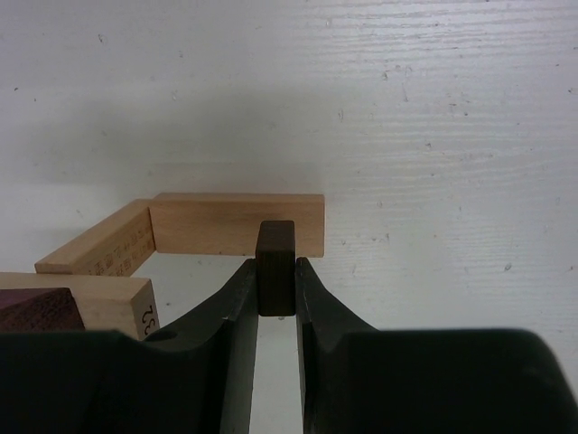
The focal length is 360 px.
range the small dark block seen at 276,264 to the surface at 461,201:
4.2 inches.
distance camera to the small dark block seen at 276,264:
5.3 inches.
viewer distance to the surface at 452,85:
6.4 inches.
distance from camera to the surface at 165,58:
6.6 inches.
